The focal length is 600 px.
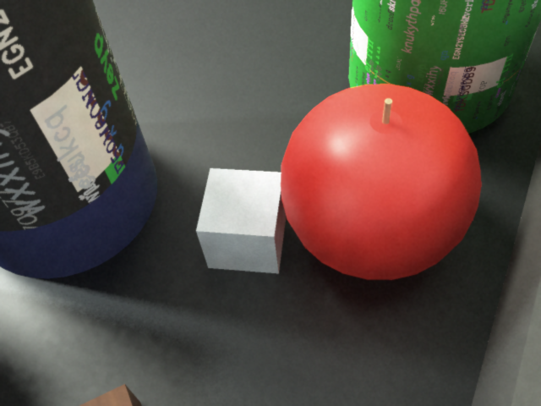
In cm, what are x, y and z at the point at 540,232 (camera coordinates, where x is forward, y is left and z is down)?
(19.6, -8.8, 0.9)

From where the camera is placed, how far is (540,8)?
0.242 m

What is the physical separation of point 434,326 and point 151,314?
115mm

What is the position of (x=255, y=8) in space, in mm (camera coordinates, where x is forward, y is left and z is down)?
(358, 9, -115)

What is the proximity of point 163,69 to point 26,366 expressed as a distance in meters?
0.171

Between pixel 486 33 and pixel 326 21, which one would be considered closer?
pixel 486 33

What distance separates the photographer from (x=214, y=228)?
0.779ft

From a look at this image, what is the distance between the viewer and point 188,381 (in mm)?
236

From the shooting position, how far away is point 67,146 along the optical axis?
0.212 m

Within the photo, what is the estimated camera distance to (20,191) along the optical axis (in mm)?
214

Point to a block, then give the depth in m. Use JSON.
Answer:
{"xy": [242, 221], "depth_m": 0.239}

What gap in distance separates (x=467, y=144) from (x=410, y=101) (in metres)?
0.025

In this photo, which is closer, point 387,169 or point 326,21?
point 387,169

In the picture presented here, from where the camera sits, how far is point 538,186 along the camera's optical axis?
0.240 meters

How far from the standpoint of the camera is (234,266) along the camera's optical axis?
259 mm

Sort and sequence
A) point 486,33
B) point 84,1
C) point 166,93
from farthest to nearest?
1. point 166,93
2. point 486,33
3. point 84,1

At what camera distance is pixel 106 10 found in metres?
0.367

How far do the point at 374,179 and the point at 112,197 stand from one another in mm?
109
